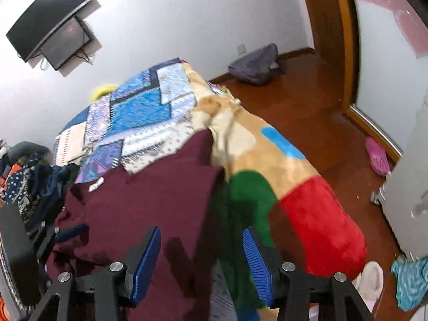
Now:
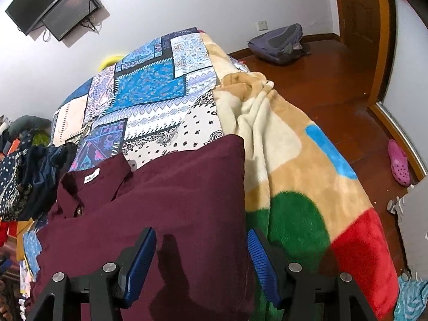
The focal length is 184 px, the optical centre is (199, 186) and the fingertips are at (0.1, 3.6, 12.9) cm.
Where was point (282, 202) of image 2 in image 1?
[237, 179]
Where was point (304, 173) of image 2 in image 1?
[256, 159]
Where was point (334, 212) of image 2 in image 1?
[281, 182]
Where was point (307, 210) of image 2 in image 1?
[257, 181]
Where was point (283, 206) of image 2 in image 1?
[238, 182]
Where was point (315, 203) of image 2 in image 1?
[263, 176]
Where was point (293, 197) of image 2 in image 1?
[245, 175]
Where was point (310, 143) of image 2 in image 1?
[263, 139]
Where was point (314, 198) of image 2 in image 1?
[262, 173]
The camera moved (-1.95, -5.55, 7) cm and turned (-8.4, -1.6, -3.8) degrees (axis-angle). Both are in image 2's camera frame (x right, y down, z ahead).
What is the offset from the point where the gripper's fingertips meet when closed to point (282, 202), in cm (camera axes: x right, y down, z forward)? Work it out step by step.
In image 1: (237, 179)
Lens distortion: small
Without the rotation = (237, 179) rotated by (8.4, 1.6, 3.8) degrees = (244, 154)
Parallax in y = 154 - 202 = -48 px
Pixels from centre = 154 - 186 = -32 px
Depth = (focal length × move down - pixels from centre × move ahead) / parallax = (184 × (-5.55) - (-32) × 7) / (-48) = (-1021.2 - (-224)) / (-48) = -797.2 / (-48) = 16.6 cm
Right of the camera ≈ 8.1 cm
Down from the camera ≈ 1.6 cm
Offset = (right, down, depth) - fingertips = (8.1, 1.6, 16.6) - (0.1, 3.6, 12.9) = (8.0, -2.0, 3.7) cm
Between the fingers? no
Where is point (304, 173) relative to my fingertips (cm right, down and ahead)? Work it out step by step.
In image 1: (256, 159)
Lens distortion: large, but it has little effect on this depth
Without the rotation = (256, 159) rotated by (8.4, 1.6, 3.8) degrees = (266, 134)
Parallax in y = 134 - 173 = -39 px
Pixels from centre = 134 - 186 = -52 px
Depth = (focal length × move down - pixels from centre × move ahead) / parallax = (184 × (-5.55) - (-52) × 7) / (-39) = (-1021.2 - (-364)) / (-39) = -657.2 / (-39) = 16.9 cm
Right of the camera ≈ 11.1 cm
Down from the camera ≈ -1.3 cm
Offset = (right, down, depth) - fingertips = (11.1, -1.3, 16.9) - (0.1, 3.6, 12.9) = (11.0, -4.9, 4.0) cm
Between the fingers? no
